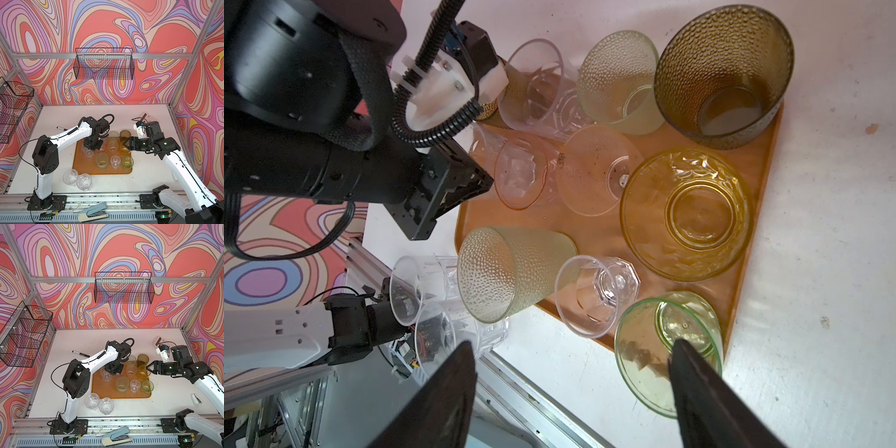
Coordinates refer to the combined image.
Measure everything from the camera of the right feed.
Prompt: In which direction and by how much should the end effector translate sideways to align with the orange-brown tray at 761,183 (mm)?
Response: right: 163 millimeters

Prompt: How much more must the gripper move forward for its fingers to be level with the orange-brown tray at 761,183 (mm)?
Response: 152 millimeters

